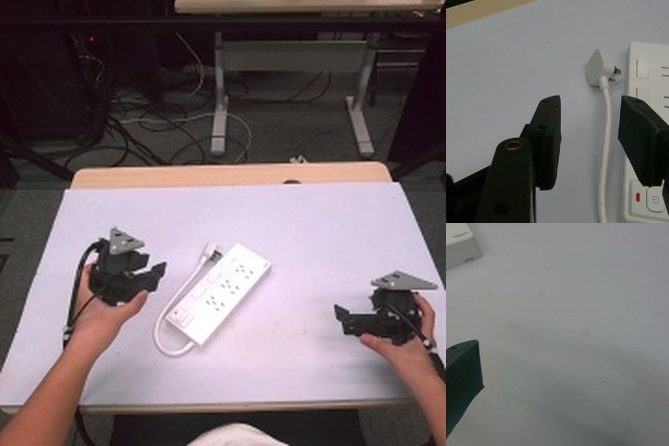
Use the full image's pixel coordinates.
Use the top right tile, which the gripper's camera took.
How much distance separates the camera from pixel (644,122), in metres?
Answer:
It's roughly 0.082m from the lens.
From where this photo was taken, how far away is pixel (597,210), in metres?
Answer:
Maybe 0.191m.
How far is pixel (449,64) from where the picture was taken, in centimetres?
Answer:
Looks like 30.5cm.
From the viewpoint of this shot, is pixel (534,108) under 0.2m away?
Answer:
no
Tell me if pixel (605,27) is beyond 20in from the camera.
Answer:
no
